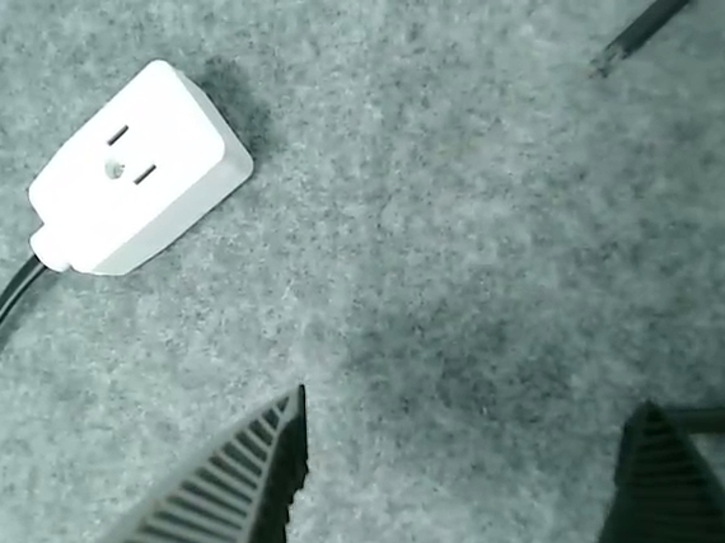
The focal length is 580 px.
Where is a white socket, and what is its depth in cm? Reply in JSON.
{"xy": [135, 165], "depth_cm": 10.9}
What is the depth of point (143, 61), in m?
0.126
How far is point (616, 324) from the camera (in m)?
0.114
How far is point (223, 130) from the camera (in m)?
0.111
